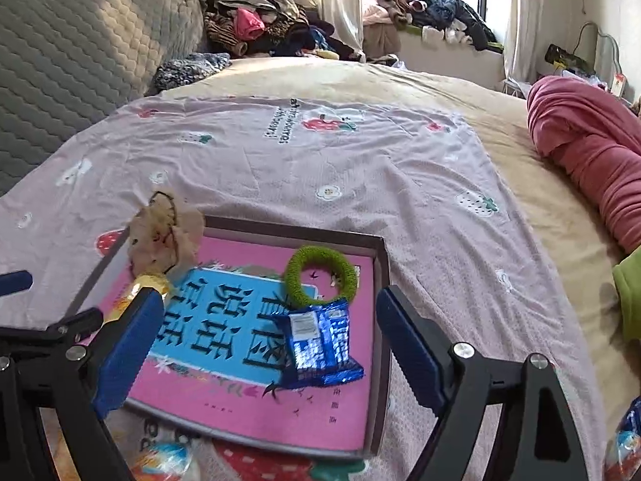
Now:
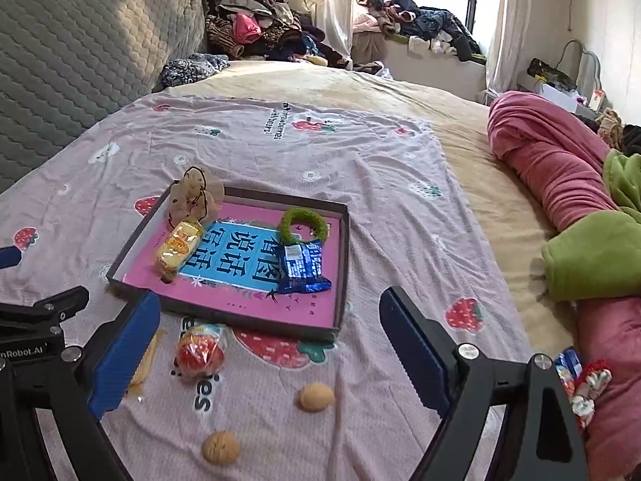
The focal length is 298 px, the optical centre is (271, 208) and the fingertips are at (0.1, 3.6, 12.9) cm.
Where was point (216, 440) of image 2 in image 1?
out of view
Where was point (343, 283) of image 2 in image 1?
[383, 369]
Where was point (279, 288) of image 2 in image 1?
[283, 380]
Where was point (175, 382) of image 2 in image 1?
out of view
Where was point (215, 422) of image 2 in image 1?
out of view
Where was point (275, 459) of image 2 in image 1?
out of view
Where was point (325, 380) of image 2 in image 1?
out of view
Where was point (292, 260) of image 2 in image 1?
[303, 341]
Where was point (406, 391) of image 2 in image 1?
out of view
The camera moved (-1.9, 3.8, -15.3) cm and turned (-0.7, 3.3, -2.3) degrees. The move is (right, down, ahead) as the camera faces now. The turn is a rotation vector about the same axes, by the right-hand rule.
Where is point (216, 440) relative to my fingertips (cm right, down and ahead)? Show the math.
Same point in image 1: out of view, so can't triangulate
Depth by eye ≈ 20.0 cm
Right of the camera ≈ -4.9 cm
Down from the camera ≈ 20.4 cm
Offset = (right, down, depth) − fingertips = (-4.9, 20.4, 20.0) − (0.1, 3.6, 12.9) = (-5.0, 16.8, 7.1) cm
Between the fingers? no
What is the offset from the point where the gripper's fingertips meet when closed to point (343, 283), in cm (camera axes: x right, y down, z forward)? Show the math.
Same point in image 1: (383, 369)
Lens distortion: too large to triangulate
Depth by eye ≈ 36.2 cm
Right of the camera ≈ 9.2 cm
Down from the camera ≈ 9.5 cm
Offset = (right, down, depth) − fingertips = (9.2, 9.5, 36.2) − (0.1, 3.6, 12.9) = (9.1, 5.9, 23.3) cm
Between the fingers? no
